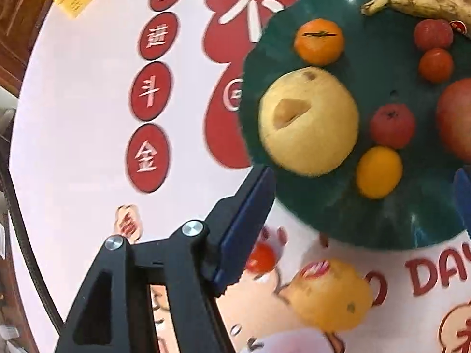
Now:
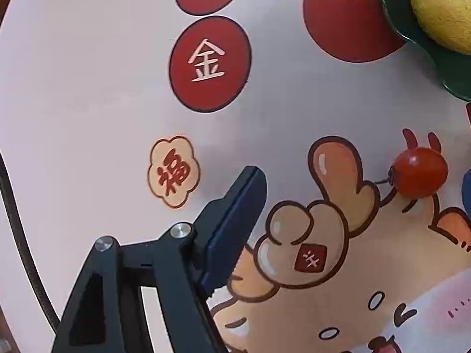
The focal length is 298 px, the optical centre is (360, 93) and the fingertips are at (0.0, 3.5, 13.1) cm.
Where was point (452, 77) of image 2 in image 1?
[287, 193]
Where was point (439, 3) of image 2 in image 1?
[267, 140]
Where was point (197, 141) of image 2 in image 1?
[140, 210]
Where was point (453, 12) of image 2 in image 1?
[275, 148]
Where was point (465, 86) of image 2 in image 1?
[294, 203]
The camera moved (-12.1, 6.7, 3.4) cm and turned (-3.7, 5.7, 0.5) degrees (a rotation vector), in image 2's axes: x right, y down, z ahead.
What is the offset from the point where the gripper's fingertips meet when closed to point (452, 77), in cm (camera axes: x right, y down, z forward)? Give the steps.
Match in image 1: (287, 193)
Lens distortion: small
Corrected for the turn = (287, 193) rotated by (3.7, -5.7, -0.5) degrees = (257, 175)
Parallax in x = 257 - 452 = -195 px
Pixels from centre = 257 - 360 = -103 px
Depth = (focal length * move right - pixels from centre * move ahead) / parallax = (298 * (-12.1) - (-103) * 3.4) / (-195) = (-3605.8 - (-350.2)) / (-195) = -3255.6 / (-195) = 16.7 cm
Right of the camera ~ 5.4 cm
Down from the camera ~ -0.9 cm
Offset = (right, down, depth) - fingertips = (5.4, -0.9, 16.7) - (0.0, 3.5, 13.1) = (5.4, -4.4, 3.6) cm
Between the fingers? no
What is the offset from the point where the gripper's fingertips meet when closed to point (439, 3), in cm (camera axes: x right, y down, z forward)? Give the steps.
Match in image 1: (267, 140)
Lens distortion: small
Corrected for the turn = (267, 140) rotated by (3.7, -5.7, -0.5) degrees = (235, 123)
Parallax in x = 235 - 439 = -204 px
Pixels from centre = 235 - 360 = -125 px
Depth = (focal length * move right - pixels from centre * move ahead) / parallax = (298 * (-12.1) - (-125) * 3.4) / (-204) = (-3605.8 - (-425)) / (-204) = -3180.8 / (-204) = 15.6 cm
Right of the camera ~ 4.4 cm
Down from the camera ~ -5.0 cm
Offset = (right, down, depth) - fingertips = (4.4, -5.0, 15.6) - (0.0, 3.5, 13.1) = (4.4, -8.5, 2.5) cm
Between the fingers? no
